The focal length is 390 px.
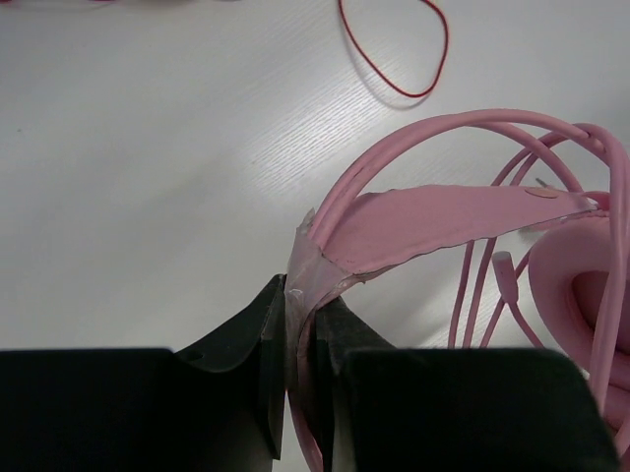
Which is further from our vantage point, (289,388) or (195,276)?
(195,276)

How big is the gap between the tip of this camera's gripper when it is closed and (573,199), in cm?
11.3

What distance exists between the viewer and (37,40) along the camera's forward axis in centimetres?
35.8

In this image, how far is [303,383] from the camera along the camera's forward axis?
4.33 inches

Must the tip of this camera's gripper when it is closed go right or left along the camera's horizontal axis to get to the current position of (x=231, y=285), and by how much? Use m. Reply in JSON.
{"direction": "left", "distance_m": 0.073}

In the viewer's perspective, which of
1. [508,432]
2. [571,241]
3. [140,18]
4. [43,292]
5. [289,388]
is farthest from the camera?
[140,18]

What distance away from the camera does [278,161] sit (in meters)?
0.36

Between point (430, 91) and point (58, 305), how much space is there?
402 mm

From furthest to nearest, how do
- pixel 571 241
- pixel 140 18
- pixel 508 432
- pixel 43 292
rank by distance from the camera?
1. pixel 140 18
2. pixel 43 292
3. pixel 571 241
4. pixel 508 432

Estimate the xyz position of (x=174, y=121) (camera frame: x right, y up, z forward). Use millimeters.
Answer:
(-135, 113, 361)

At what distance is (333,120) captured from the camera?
0.37 metres

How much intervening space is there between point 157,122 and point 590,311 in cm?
36.5

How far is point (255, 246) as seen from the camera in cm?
35.7

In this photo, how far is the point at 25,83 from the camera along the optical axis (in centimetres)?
35.5

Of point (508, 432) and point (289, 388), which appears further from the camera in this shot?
point (289, 388)

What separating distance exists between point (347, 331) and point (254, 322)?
2.4 cm

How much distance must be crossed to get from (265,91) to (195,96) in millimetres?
66

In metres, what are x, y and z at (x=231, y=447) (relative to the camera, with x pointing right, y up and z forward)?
(-0.014, -0.034, 0.063)

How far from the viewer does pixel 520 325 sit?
0.36 m

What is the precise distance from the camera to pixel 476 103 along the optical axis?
380mm

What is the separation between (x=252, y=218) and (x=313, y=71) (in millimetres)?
156

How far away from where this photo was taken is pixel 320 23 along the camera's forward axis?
37.6cm

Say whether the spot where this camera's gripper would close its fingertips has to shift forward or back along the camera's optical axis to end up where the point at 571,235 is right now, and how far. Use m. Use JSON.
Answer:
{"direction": "forward", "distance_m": 0.029}

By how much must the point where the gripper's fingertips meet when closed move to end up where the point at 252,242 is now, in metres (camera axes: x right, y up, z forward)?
(-0.055, 0.015, 0.208)

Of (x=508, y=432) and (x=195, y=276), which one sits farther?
(x=195, y=276)

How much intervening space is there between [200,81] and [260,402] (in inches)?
14.05

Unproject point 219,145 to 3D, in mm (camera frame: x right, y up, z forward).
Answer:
(-93, 91, 362)
